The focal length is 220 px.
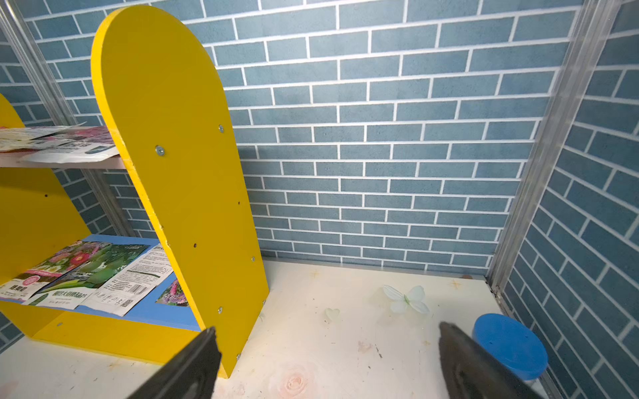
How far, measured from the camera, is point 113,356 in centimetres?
47.8

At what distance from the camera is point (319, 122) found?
21.03 inches

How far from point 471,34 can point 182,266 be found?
1.962 ft

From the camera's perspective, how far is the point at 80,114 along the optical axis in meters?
0.63

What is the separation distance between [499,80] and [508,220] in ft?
0.99

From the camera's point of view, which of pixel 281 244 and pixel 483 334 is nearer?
pixel 483 334

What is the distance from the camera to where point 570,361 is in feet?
1.38

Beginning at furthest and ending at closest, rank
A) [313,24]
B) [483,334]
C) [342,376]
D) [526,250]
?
1. [526,250]
2. [313,24]
3. [342,376]
4. [483,334]

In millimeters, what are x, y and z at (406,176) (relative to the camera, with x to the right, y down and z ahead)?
(205, -70, 547)

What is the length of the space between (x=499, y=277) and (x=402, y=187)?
335mm

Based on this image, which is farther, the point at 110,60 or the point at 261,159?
the point at 261,159

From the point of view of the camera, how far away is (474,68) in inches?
16.88

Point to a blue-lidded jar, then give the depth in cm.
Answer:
(508, 341), 26.8 cm

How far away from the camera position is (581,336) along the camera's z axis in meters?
0.40

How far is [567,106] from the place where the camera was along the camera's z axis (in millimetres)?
399

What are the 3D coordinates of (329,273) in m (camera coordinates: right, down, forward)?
(0.020, 0.181, 0.653)

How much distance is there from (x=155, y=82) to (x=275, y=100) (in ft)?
0.99

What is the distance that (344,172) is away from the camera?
1.892 feet
